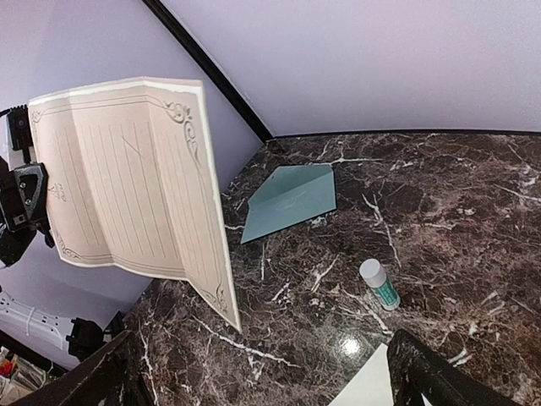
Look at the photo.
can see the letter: yes
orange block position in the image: not in frame
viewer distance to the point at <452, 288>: 283 millimetres
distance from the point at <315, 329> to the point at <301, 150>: 473 millimetres
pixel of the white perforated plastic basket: no white perforated plastic basket in this image
